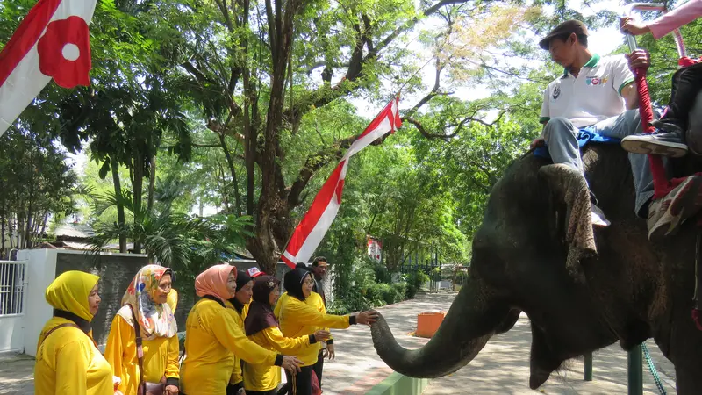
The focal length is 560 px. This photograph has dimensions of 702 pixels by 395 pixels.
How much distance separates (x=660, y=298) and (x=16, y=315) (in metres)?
10.1

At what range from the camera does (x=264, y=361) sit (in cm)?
402

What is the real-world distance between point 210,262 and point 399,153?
57.0 feet

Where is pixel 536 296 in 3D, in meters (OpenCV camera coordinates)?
(0.70, 0.37, 2.13)

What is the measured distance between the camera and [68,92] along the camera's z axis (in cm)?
693

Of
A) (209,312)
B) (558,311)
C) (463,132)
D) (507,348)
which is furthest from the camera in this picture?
(463,132)

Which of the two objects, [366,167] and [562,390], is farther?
[366,167]

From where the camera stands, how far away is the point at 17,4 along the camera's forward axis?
548cm

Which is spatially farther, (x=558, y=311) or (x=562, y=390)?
(x=562, y=390)

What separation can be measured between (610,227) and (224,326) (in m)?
2.81

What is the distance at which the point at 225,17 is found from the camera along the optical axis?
980cm

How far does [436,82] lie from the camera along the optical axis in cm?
1347

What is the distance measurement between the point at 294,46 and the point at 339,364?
5665 millimetres

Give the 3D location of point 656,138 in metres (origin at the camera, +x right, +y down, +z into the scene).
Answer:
(0.95, -0.18, 1.74)

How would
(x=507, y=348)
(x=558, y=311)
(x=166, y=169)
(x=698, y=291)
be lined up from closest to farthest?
(x=698, y=291) → (x=558, y=311) → (x=507, y=348) → (x=166, y=169)

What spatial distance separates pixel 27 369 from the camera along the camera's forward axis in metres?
8.25

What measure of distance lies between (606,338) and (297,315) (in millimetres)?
3474

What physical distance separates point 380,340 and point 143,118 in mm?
7159

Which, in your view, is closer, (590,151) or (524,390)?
(590,151)

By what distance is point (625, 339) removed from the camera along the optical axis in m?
2.00

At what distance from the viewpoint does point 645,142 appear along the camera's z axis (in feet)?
5.65

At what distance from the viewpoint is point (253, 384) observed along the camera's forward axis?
475 centimetres

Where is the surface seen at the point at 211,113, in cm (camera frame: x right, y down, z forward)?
(-272, -163, 1097)
